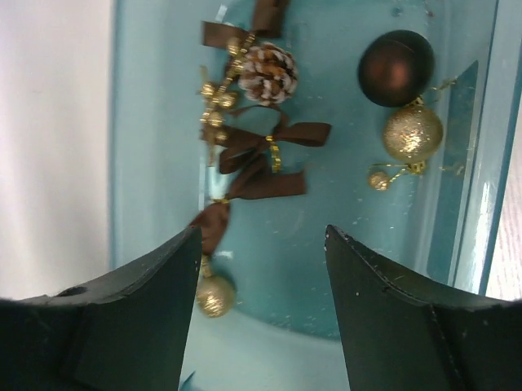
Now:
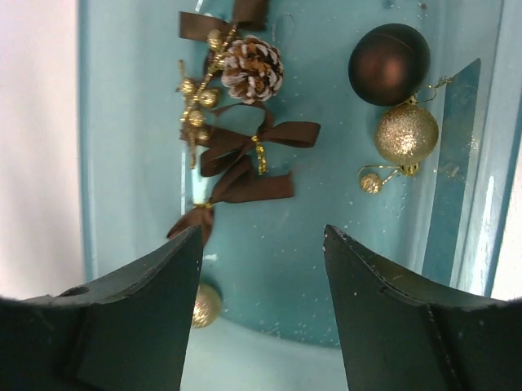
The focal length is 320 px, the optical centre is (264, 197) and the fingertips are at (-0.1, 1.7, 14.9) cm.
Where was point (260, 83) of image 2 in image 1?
[275, 86]
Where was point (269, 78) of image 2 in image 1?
[283, 81]
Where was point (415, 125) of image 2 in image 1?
[420, 124]
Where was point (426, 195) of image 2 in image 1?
[432, 193]
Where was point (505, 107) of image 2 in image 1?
[499, 106]
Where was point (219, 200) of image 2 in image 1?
[235, 197]
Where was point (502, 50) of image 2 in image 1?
[496, 52]
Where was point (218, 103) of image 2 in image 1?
[236, 105]
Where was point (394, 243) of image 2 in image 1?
[401, 239]
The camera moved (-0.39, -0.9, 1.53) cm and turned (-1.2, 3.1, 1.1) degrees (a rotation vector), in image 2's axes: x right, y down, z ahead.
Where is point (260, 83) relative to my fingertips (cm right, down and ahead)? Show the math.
In image 1: (275, 86)
Lens distortion: small
Without the rotation = (275, 86) rotated by (1.2, -3.1, -1.1) degrees = (255, 78)
Shift in x = 255 - 260 = -5 px, too small to triangulate
Estimated depth: about 22.2 cm
Right of the camera = (x - centre x) * depth / focal length = (260 - 264) * 22.2 / 320 = -0.3 cm
Down from the camera = (y - centre y) * depth / focal length = (83 - 197) * 22.2 / 320 = -7.9 cm
From the fingertips = (right, down, depth) - fingertips = (-0.3, -7.9, 22.2) - (-0.1, 1.7, 14.9) = (-0.2, -9.6, 7.3) cm
If I closed now, would that point be between the fingertips? no
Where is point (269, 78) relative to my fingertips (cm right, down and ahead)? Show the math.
In image 1: (283, 81)
Lens distortion: small
Without the rotation = (283, 81) rotated by (1.2, -3.1, -1.1) degrees = (263, 73)
Shift in x = 263 - 269 = -6 px, too small to triangulate
Estimated depth: about 22.4 cm
Right of the camera = (x - centre x) * depth / focal length = (269 - 264) * 22.4 / 320 = 0.3 cm
Down from the camera = (y - centre y) * depth / focal length = (78 - 197) * 22.4 / 320 = -8.3 cm
From the fingertips = (right, down, depth) - fingertips = (0.3, -8.3, 22.4) - (-0.1, 1.7, 14.9) = (0.4, -10.0, 7.5) cm
If I closed now, would that point be between the fingertips? no
